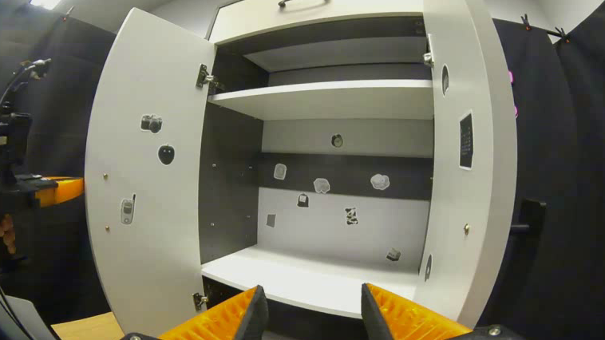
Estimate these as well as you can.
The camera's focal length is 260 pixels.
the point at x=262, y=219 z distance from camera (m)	0.633
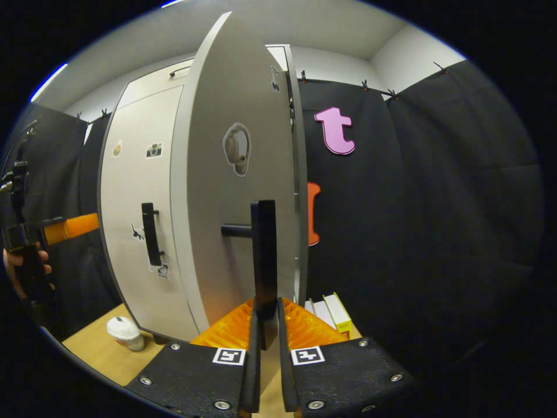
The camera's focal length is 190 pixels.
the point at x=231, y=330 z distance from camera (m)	0.088
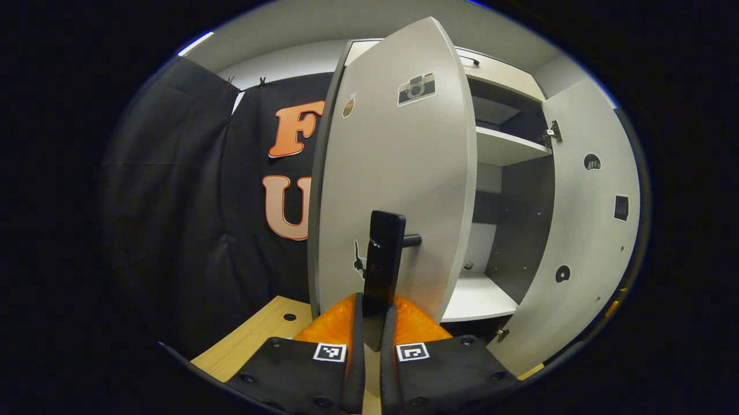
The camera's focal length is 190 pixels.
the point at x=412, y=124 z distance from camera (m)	0.134
